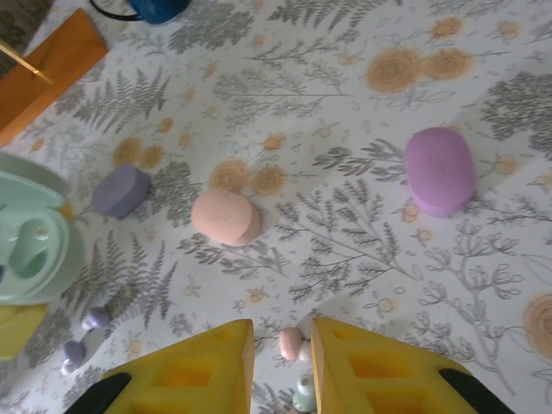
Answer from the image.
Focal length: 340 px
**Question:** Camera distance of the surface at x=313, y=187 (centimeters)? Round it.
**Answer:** 28 centimeters

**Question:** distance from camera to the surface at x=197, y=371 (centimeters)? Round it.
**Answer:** 7 centimeters

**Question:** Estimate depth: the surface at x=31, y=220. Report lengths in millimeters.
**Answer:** 138 millimeters

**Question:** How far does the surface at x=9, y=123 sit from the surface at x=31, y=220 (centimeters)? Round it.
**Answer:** 45 centimeters

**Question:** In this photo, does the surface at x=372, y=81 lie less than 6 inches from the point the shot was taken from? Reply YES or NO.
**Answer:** NO

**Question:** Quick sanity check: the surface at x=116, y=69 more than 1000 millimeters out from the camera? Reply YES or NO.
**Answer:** NO

